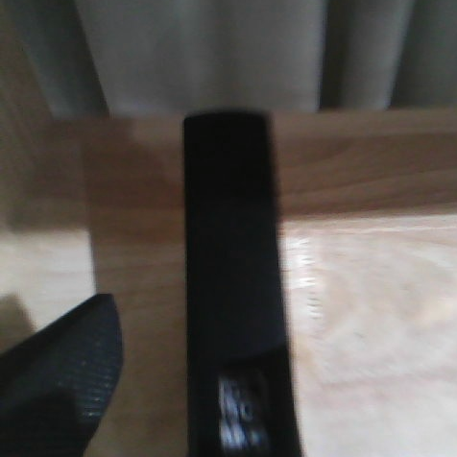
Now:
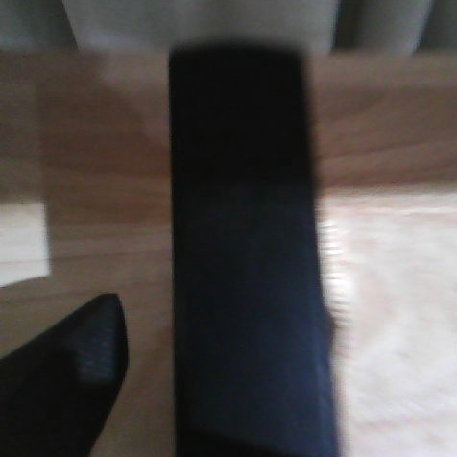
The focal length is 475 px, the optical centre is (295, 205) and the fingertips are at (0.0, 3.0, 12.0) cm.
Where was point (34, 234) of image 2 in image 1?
[82, 253]
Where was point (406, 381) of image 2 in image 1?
[361, 354]
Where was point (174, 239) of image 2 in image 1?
[186, 253]
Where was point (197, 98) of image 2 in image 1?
[203, 146]
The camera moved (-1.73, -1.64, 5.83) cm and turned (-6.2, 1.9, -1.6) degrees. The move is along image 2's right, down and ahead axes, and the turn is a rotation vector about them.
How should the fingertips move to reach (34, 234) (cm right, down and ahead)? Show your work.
Match in image 1: (82, 253)
Lens distortion: small
Corrected for the turn = (82, 253) rotated by (6.2, -1.9, 1.6) degrees = (63, 196)
Parallax in y = 196 - 234 = -38 px
Pixels from centre = 196 - 205 = -9 px
Depth = (focal length * move down - pixels from centre * move ahead) / parallax = (475 * (-1.64) - (-9) * 5.83) / (-38) = (-779 - (-52.47)) / (-38) = -726.53 / (-38) = 19.1 cm
Right of the camera = (x - centre x) * depth / focal length = (34 - 295) * 19.1 / 475 = -10.5 cm
Down from the camera = (y - centre y) * depth / focal length = (234 - 205) * 19.1 / 475 = 1.2 cm
Offset = (right, down, depth) - fingertips = (-10.5, 1.2, 19.1) - (0.0, 3.0, 12.0) = (-10.5, -1.8, 7.1) cm
Is that point where the fingertips would close? no
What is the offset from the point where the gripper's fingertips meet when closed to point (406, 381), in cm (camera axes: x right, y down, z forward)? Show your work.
Match in image 1: (361, 354)
Lens distortion: small
Corrected for the turn = (361, 354) rotated by (6.2, -1.9, 1.6) degrees = (340, 300)
Parallax in y = 300 - 381 = -81 px
Pixels from centre = 300 - 205 = 95 px
Depth = (focal length * move down - pixels from centre * move ahead) / parallax = (475 * (-1.64) - 95 * 5.83) / (-81) = (-779 - 553.85) / (-81) = -1332.85 / (-81) = 16.5 cm
Right of the camera = (x - centre x) * depth / focal length = (406 - 295) * 16.5 / 475 = 3.9 cm
Down from the camera = (y - centre y) * depth / focal length = (381 - 205) * 16.5 / 475 = 6.1 cm
Offset = (right, down, depth) - fingertips = (3.9, 6.1, 16.5) - (0.0, 3.0, 12.0) = (3.9, 3.1, 4.5) cm
Is that point where the fingertips would close? no
